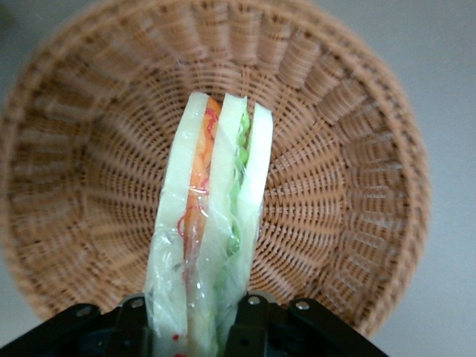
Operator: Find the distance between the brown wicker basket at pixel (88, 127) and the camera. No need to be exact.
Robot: 22 cm, roughly.
